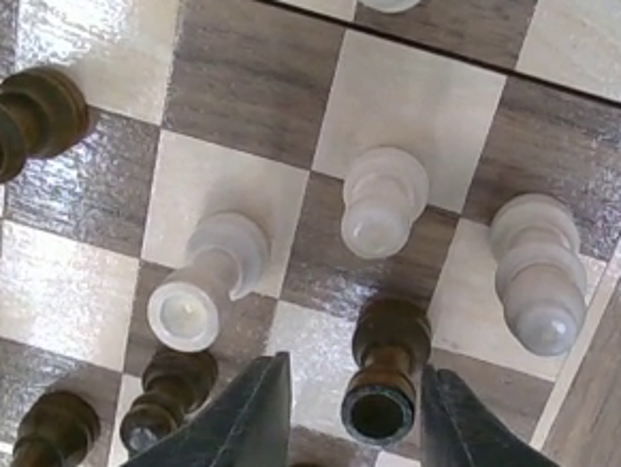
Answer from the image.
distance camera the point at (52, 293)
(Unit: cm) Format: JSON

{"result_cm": 18.6}

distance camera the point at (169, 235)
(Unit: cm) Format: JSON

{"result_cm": 17.6}

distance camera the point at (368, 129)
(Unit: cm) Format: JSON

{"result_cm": 16.0}

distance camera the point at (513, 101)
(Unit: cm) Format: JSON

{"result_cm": 15.3}

